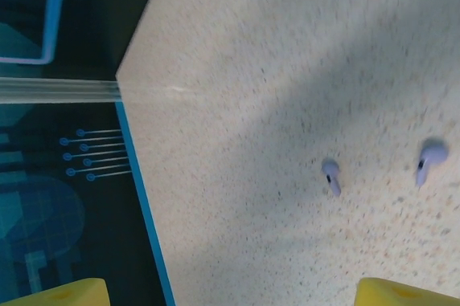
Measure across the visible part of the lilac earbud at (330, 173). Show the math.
Real size ~ 3.2 cm
Edges: (329, 159), (332, 191)
Size in pixels = sqrt((332 - 329)**2 + (191 - 159)**2) = 32 px
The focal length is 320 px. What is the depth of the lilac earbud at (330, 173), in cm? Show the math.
Distance = focal length * real size / size in pixels = 320 * 3.2 / 32 = 32.0 cm
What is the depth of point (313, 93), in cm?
30.8
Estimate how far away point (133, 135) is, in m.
0.710
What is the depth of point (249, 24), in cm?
36.5
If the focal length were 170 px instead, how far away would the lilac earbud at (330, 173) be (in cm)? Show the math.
Distance = focal length * real size / size in pixels = 170 * 3.2 / 32 = 17.0 cm
